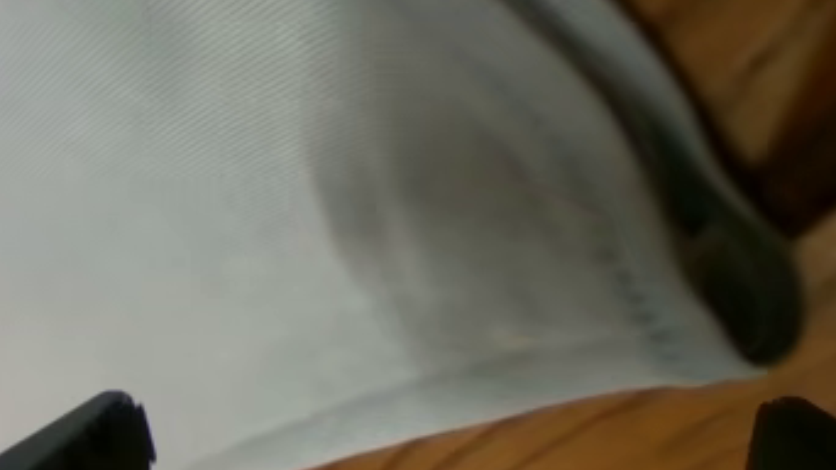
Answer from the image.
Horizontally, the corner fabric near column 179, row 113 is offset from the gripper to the left.
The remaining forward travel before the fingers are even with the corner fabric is 1.9 inches.
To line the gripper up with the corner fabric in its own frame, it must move 0.9 inches up.
